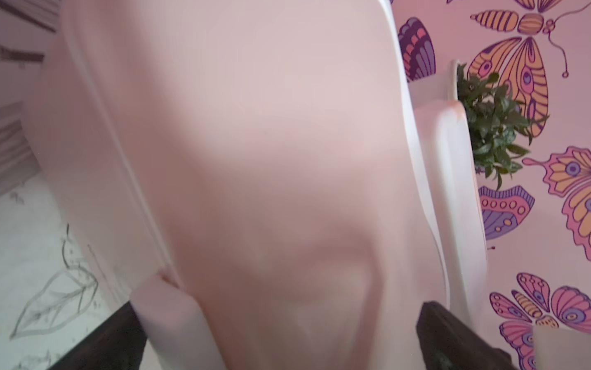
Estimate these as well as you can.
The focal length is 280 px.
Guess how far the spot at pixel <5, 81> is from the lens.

About 5.3 in.

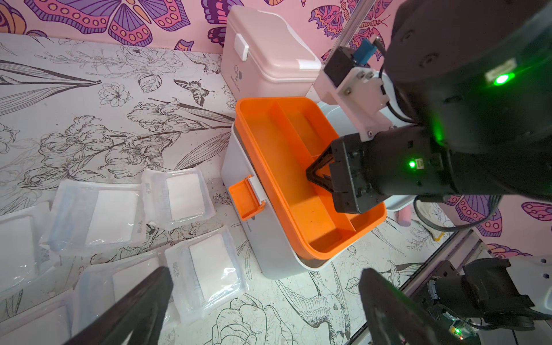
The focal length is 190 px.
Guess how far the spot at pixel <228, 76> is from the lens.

About 20.0 in.

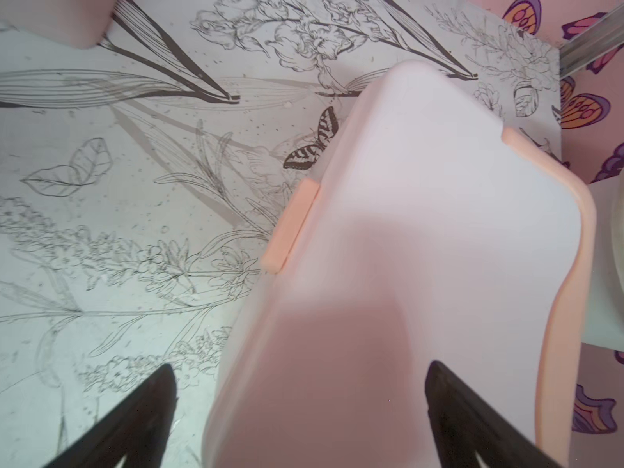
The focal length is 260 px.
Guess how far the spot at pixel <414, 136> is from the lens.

About 5.1 in.

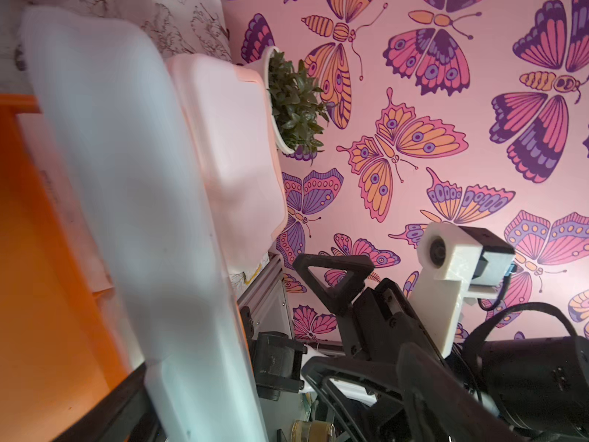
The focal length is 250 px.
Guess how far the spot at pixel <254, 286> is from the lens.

About 23.2 in.

